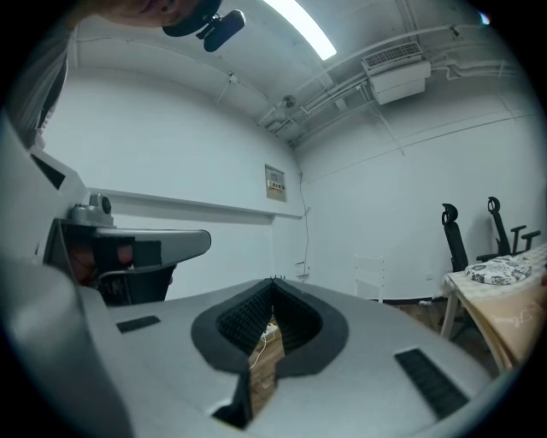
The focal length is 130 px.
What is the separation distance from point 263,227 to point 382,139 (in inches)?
84.53

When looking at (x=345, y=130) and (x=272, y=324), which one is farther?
(x=345, y=130)

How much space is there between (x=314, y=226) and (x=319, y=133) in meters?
1.720

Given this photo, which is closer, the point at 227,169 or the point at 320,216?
the point at 227,169

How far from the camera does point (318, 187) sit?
6.887ft

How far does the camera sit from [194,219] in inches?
44.85

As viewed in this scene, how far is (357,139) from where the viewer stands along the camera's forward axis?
1.601 m

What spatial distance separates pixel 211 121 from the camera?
4.055 feet

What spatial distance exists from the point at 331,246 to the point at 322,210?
59.4 cm

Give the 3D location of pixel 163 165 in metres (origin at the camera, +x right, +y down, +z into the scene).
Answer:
(-0.959, -0.466, 0.870)

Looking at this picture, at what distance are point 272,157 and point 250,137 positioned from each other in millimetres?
448

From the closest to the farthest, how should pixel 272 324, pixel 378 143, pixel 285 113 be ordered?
pixel 272 324, pixel 378 143, pixel 285 113

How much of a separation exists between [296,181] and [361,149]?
47.25 inches

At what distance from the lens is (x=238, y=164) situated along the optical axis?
1441mm

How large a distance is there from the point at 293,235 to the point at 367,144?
182.2 centimetres

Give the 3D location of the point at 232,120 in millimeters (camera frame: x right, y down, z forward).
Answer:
(-563, -1360, 1471)

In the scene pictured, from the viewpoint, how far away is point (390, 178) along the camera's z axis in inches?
51.95

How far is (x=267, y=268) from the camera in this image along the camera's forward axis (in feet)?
5.428

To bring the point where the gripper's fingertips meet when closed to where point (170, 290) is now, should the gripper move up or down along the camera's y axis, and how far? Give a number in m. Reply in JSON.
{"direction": "down", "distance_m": 0.571}

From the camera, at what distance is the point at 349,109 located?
1.553 meters

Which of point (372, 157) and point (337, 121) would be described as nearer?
point (372, 157)

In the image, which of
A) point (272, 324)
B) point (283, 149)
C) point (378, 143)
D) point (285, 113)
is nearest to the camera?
point (272, 324)

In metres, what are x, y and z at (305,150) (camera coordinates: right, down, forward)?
(0.607, -1.324, 2.260)

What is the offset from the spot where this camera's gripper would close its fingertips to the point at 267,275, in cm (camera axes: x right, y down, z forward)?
(-8.4, 69.2, 152.2)

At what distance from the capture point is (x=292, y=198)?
6.795 ft

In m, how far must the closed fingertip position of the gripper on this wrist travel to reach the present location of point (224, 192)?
1.308

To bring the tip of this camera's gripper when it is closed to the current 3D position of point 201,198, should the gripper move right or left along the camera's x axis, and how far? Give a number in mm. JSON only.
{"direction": "left", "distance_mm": 666}
